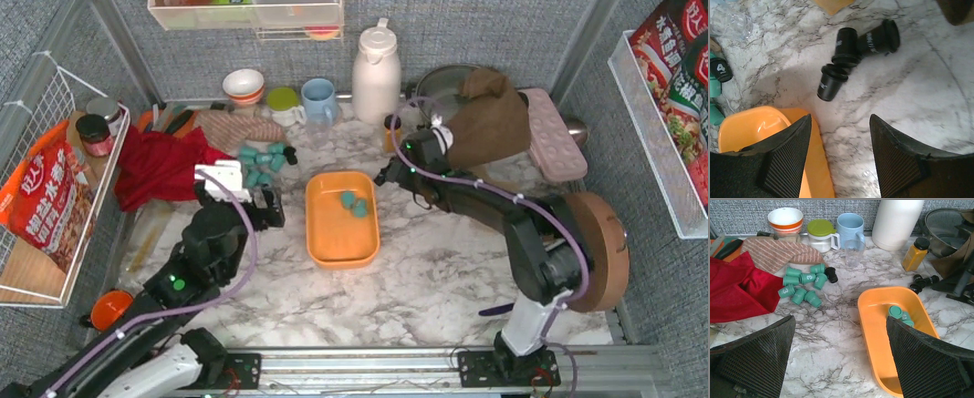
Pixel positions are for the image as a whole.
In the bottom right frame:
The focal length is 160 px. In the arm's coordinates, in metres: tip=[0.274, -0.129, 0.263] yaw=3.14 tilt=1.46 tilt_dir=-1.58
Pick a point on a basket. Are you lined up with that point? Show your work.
Basket: at (875, 336)
Going straight down, the gripper lands at: (830, 369)
Gap right in the picture ≈ 0.110 m
Gap up in the picture ≈ 0.079 m
Picture right, in the arm's axes = (cos(yaw), sin(yaw)) = (cos(3.14), sin(3.14)) = (-1.000, 0.002)
Picture up, in the arm's axes = (-sin(yaw), cos(yaw)) = (-0.002, -1.000)
Move = gap right * picture right + gap up * picture up = 0.110 * (-1.000, 0.002) + 0.079 * (-0.002, -1.000) = (-0.110, -0.079) m
New position = tip + move = (0.274, -0.129) + (-0.110, -0.079) = (0.164, -0.208) m
Length of the move = sqrt((-0.110)^2 + (-0.079)^2) = 0.135 m
Lined up (within 0.02 m)? 0.135 >= 0.02, so no
